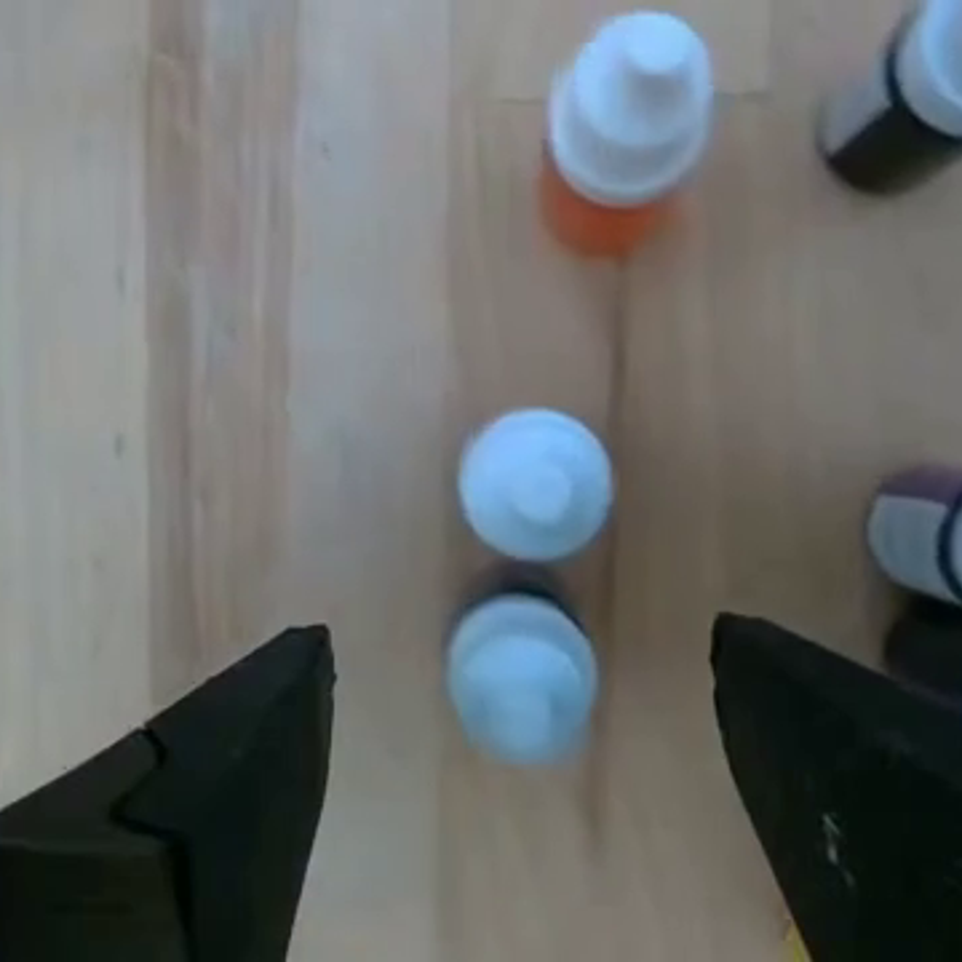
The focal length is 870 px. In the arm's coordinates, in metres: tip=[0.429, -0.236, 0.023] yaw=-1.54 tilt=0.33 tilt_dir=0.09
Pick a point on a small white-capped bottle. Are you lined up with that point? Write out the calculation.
Small white-capped bottle: at (522, 658)
Where the gripper would land: (517, 641)
Gap right in the image ~ 0.000 m
Gap up in the image ~ 0.001 m
Image right, in the arm's axes = (cos(yaw), sin(yaw)) = (cos(-1.54), sin(-1.54)) = (0.031, -1.000)
Image up, in the arm's axes = (-sin(yaw), cos(yaw)) = (1.000, 0.031)
Move = gap right * image right + gap up * image up = 0.000 * (0.031, -1.000) + 0.001 * (1.000, 0.031) = (0.001, 0.000) m
New position = tip + move = (0.429, -0.236) + (0.001, 0.000) = (0.430, -0.236) m
Length of the move = sqrt(0.001**2 + 0.000**2) = 0.001 m
Lined up (within 0.02 m)? 0.001 < 0.02, so yes
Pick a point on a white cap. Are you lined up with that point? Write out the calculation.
White cap: at (533, 463)
Where the gripper would land: (517, 641)
Gap right in the image ~ 0.001 m
Gap up in the image ~ 0.022 m
Image right, in the arm's axes = (cos(yaw), sin(yaw)) = (cos(-1.54), sin(-1.54)) = (0.031, -1.000)
Image up, in the arm's axes = (-sin(yaw), cos(yaw)) = (1.000, 0.031)
Move = gap right * image right + gap up * image up = 0.001 * (0.031, -1.000) + 0.022 * (1.000, 0.031) = (0.022, 0.000) m
New position = tip + move = (0.429, -0.236) + (0.022, 0.000) = (0.451, -0.236) m
Length of the move = sqrt(0.022**2 + 0.000**2) = 0.022 m
Lined up (within 0.02 m)? 0.022 >= 0.02, so no
